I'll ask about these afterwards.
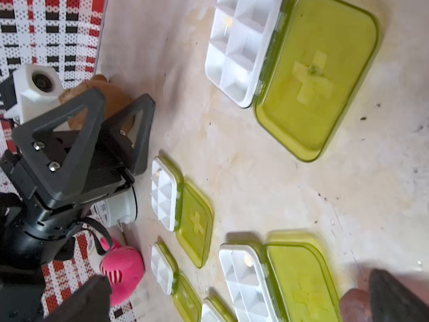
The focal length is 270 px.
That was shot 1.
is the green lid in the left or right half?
right
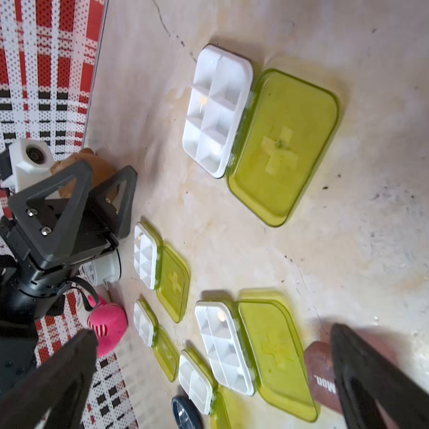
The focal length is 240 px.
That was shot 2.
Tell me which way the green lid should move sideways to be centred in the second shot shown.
left
